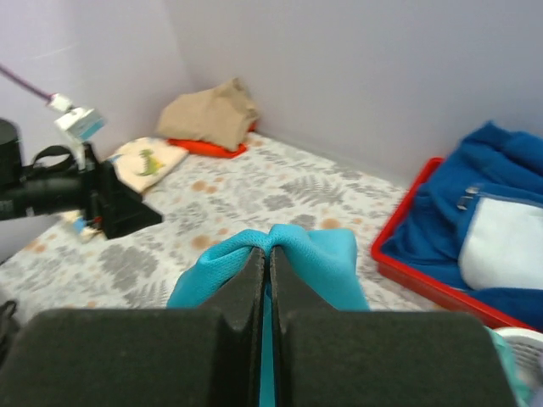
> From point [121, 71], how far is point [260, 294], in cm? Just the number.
96
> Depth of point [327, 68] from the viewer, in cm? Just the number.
72
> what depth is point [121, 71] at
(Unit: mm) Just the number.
876
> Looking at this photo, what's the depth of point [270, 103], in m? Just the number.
0.90
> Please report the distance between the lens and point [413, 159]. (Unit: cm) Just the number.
73
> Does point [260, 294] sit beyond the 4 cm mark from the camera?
yes
